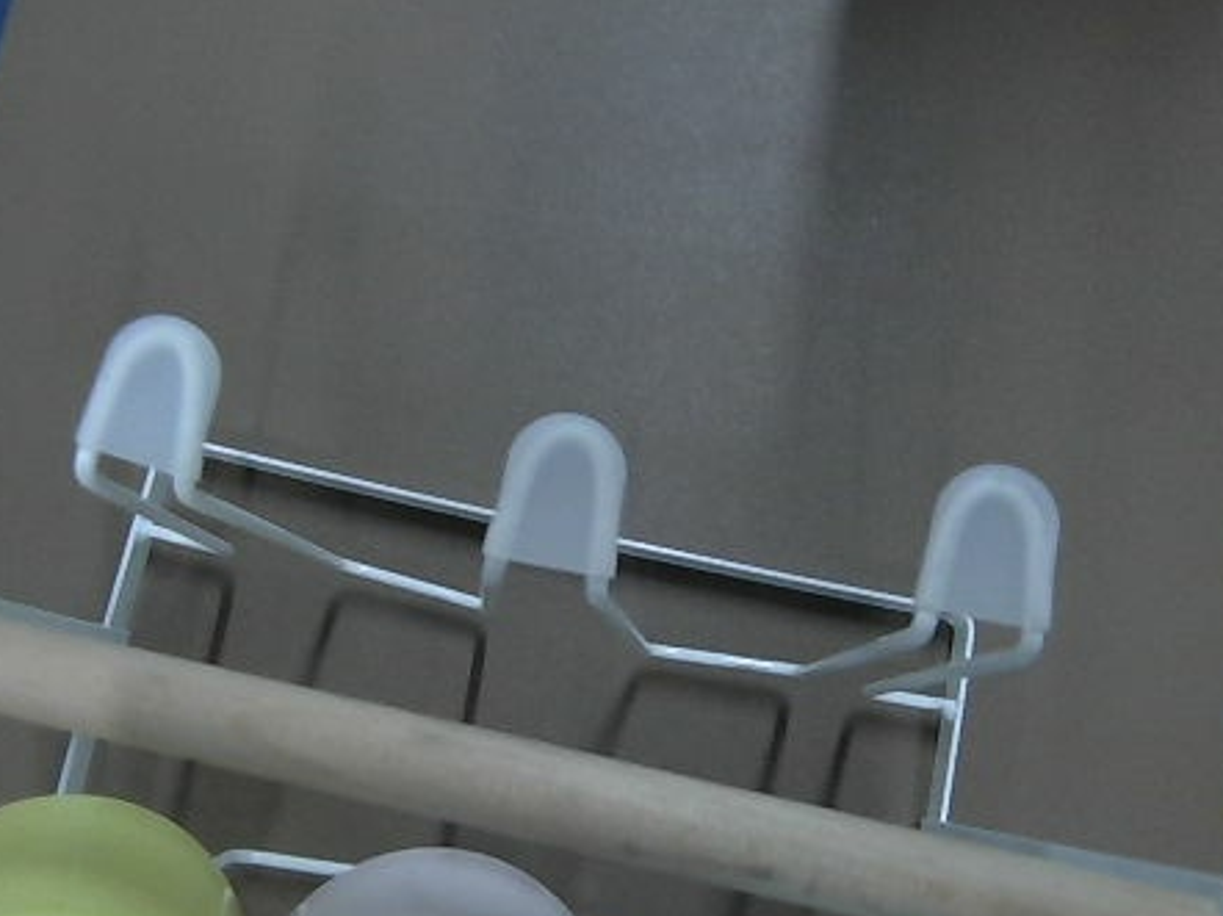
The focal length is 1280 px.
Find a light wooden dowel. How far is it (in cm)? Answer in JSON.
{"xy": [817, 859], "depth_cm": 17.5}
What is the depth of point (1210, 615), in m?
0.353
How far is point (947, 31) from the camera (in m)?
0.384
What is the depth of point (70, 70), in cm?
38.6
